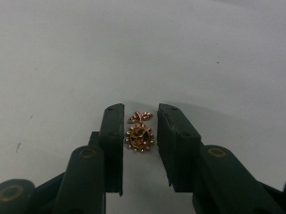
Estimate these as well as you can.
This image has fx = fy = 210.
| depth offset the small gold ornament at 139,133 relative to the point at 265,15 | -2.2 cm |
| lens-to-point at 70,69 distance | 11.3 cm |
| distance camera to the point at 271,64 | 11.4 cm |
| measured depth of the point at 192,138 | 7.2 cm |
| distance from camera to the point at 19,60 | 11.3 cm |
